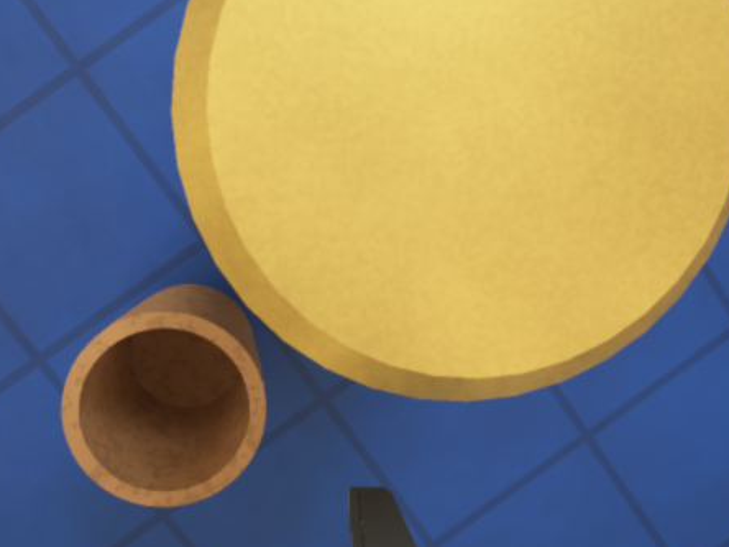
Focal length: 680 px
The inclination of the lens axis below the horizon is 78°.
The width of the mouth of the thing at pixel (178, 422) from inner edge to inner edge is 0.036 m.
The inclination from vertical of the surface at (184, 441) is 3°.
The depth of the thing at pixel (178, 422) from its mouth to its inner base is 0.045 m.
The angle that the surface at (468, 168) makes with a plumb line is 90°.
